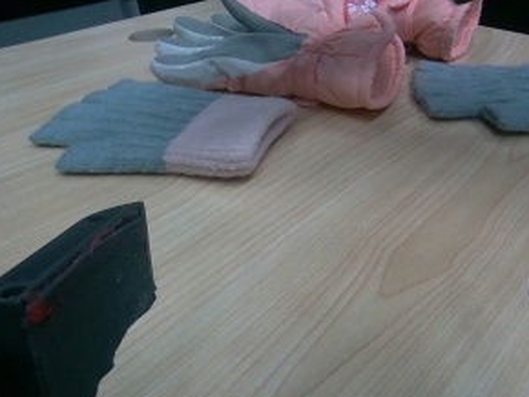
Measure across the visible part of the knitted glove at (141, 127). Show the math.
Actual size ≈ 15.6 cm
Edges: (44, 125), (282, 131)
Size in pixels = √((282 − 44)² + (131 − 125)²) = 238 px
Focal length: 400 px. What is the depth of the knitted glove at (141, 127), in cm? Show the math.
Distance = focal length × actual size ÷ size in pixels = 400 × 15.6 ÷ 238 = 26.2 cm
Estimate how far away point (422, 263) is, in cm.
16.9
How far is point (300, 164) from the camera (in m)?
0.23
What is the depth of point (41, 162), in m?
0.24
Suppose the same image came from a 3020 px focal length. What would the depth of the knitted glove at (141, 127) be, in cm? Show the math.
Distance = focal length × actual size ÷ size in pixels = 3020 × 15.6 ÷ 238 = 197.9 cm
